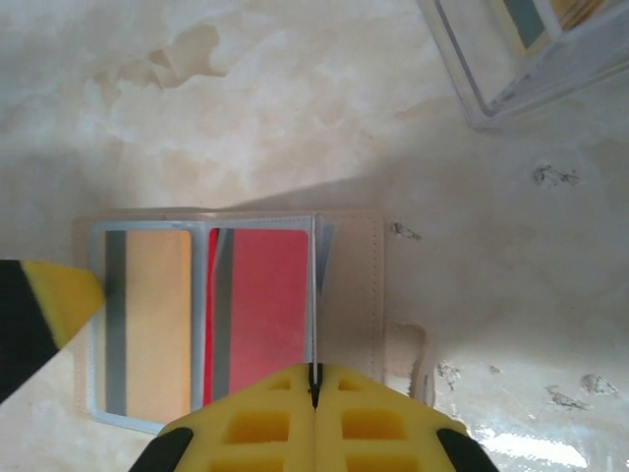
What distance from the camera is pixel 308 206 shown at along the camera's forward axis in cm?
16.0

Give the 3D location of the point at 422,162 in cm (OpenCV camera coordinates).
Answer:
(4.0, -2.9, 14.5)

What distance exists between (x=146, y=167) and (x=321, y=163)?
9.0 cm

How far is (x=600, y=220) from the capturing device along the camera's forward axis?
0.412 ft

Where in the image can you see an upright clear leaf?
(314, 295)

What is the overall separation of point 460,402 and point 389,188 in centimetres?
8.3

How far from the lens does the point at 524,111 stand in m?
0.133

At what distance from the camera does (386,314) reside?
0.149 metres

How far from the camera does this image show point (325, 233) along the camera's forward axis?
155 millimetres

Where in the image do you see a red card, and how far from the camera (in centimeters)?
[260,305], 15.4 centimeters

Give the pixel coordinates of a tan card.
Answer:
(147, 315)

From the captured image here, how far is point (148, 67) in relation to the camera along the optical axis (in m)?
0.187

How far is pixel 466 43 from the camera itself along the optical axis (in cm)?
13.9

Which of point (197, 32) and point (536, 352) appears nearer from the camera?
point (536, 352)

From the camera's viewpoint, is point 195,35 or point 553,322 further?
point 195,35

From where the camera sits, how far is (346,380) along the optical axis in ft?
0.267

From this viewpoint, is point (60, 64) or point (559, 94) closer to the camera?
point (559, 94)

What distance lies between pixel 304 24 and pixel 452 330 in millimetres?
136

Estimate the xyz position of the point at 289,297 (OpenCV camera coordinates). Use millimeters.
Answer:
(-10, 22, 150)

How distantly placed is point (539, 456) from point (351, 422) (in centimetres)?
10.1
